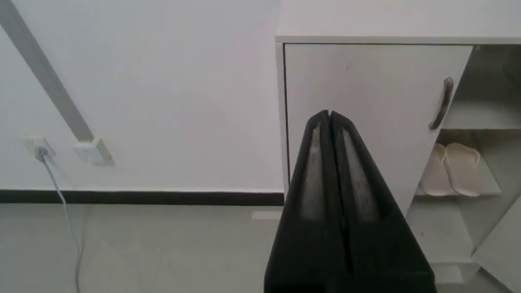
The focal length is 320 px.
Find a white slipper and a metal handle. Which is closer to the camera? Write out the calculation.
White slipper: at (461, 161), depth: about 86.8 cm
Metal handle: at (448, 83), depth: about 48.4 cm
Comparison: 48.4 < 86.8
Answer: metal handle
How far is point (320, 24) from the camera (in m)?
0.45
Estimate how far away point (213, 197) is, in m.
1.19
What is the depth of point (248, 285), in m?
1.03
